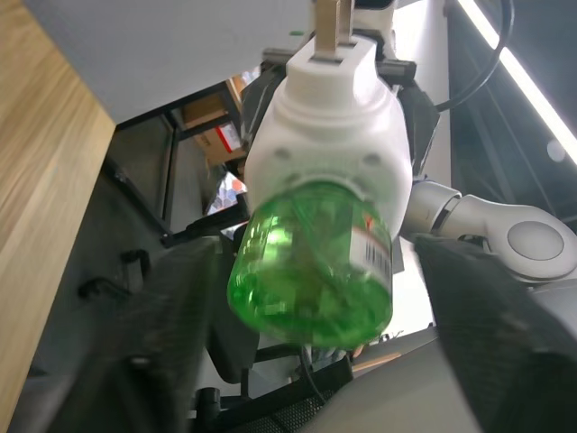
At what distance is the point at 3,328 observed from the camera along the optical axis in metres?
0.237

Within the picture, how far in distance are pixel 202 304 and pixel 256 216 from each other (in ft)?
0.122

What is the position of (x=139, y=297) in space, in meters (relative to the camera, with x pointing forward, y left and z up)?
(0.068, 0.029, -0.016)

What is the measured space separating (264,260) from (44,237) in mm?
285

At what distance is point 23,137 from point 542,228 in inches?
18.00

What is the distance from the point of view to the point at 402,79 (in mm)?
163

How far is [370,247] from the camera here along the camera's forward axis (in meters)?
0.092

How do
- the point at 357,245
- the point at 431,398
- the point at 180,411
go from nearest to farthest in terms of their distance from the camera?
the point at 180,411
the point at 357,245
the point at 431,398

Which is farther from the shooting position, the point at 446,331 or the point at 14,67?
the point at 14,67

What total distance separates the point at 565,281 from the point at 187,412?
30.4 centimetres

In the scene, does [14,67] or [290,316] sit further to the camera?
[14,67]

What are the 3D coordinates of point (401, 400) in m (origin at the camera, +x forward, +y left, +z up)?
(0.252, -0.082, -0.133)

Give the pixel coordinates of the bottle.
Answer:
(311, 274)

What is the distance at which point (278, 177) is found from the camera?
108 millimetres

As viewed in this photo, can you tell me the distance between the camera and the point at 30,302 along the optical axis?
0.262 meters

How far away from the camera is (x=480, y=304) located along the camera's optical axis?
70mm

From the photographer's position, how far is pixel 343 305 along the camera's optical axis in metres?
0.090

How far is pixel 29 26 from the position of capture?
0.373 m
